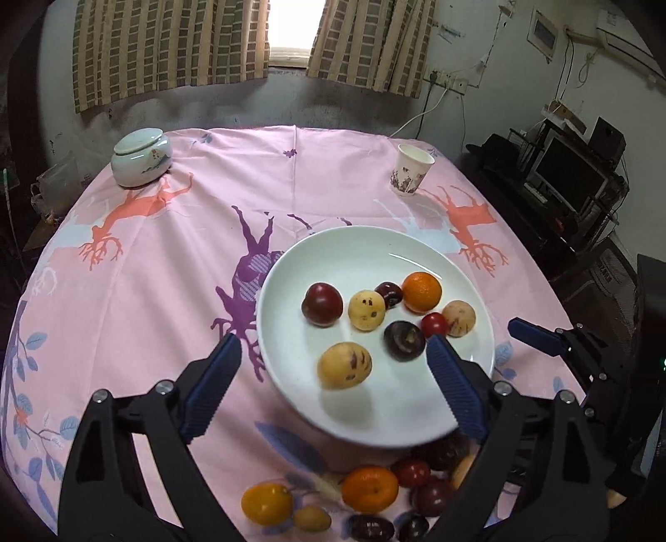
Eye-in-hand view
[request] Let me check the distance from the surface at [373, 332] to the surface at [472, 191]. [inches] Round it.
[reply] roughly 17 inches
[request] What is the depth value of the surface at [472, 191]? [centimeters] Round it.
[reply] I'd say 51 centimeters.
